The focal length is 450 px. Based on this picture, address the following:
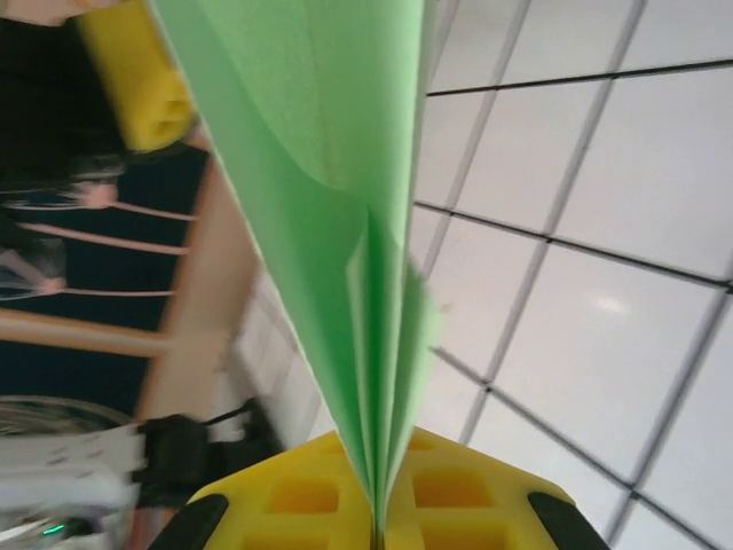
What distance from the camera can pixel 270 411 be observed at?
580 millimetres

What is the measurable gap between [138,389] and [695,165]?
0.799m

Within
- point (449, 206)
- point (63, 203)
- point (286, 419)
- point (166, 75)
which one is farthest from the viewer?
point (63, 203)

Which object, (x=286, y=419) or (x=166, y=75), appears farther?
(x=286, y=419)

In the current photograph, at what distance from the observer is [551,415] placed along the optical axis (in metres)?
0.248

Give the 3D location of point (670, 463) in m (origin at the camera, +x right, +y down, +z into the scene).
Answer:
(0.133, 0.080, 0.195)

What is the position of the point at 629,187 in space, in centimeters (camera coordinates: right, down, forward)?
(14.0, -4.9, 23.8)

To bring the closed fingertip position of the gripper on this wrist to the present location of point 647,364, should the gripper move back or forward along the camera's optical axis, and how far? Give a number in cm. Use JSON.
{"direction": "forward", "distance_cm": 11.9}

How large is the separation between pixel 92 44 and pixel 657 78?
0.891 feet

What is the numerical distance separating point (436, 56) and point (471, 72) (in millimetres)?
67

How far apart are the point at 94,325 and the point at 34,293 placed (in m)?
0.091

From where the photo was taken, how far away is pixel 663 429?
0.656ft

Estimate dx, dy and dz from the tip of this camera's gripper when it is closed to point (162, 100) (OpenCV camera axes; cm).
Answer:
(-8.3, -10.6, 8.6)

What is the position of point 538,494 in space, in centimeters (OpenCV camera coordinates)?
(2.4, 3.0, 6.2)

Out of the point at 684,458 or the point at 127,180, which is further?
the point at 127,180

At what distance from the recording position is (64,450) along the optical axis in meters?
0.415

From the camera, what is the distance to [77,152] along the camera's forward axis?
0.624 feet

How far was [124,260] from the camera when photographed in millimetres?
683

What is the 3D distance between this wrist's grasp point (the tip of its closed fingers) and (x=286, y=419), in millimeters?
469

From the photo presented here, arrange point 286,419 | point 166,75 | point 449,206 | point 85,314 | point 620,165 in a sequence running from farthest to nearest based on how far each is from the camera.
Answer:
point 85,314, point 286,419, point 449,206, point 620,165, point 166,75

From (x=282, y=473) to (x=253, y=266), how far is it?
71.4 centimetres

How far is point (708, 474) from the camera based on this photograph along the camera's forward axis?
0.183 metres

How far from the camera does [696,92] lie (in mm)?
219

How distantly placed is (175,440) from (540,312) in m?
0.380

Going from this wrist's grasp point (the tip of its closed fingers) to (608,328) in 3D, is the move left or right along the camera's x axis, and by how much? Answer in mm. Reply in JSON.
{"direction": "right", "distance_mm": 123}

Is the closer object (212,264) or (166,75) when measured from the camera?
(166,75)

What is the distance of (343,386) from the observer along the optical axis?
71 millimetres
